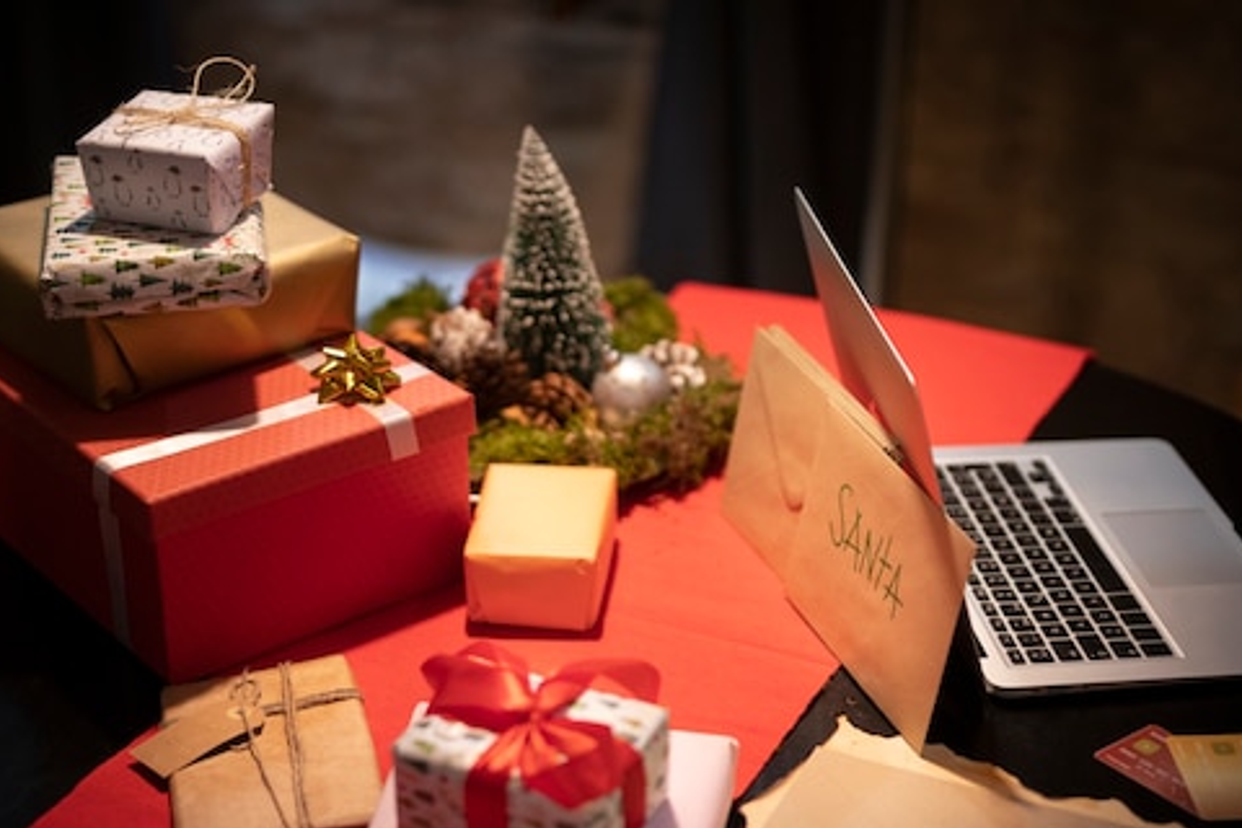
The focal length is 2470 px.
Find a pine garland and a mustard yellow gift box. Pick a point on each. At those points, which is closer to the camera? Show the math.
Pine garland: pixel (565, 353), depth ≈ 177.3 cm
Mustard yellow gift box: pixel (151, 337), depth ≈ 155.9 cm
Compare the depths: 155.9 < 177.3
Closer: mustard yellow gift box
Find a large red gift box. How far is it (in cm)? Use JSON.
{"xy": [218, 495], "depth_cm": 150.3}
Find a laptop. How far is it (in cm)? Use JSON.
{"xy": [1075, 536], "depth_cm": 166.4}
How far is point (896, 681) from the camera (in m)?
1.495
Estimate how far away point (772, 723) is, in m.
1.505
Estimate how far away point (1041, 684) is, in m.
1.516
